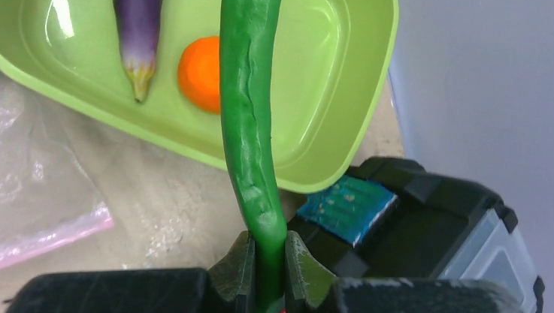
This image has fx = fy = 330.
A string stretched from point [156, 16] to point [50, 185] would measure 188 millimeters.
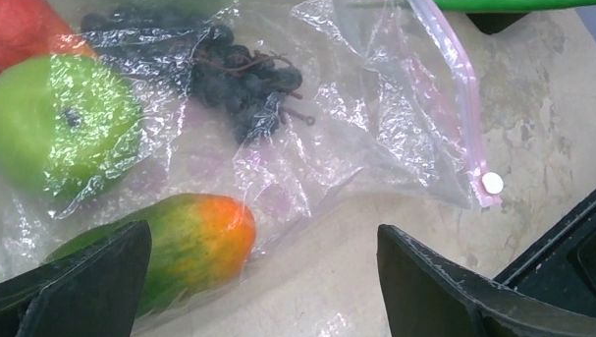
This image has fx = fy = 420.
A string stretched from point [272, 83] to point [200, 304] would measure 162 millimeters.
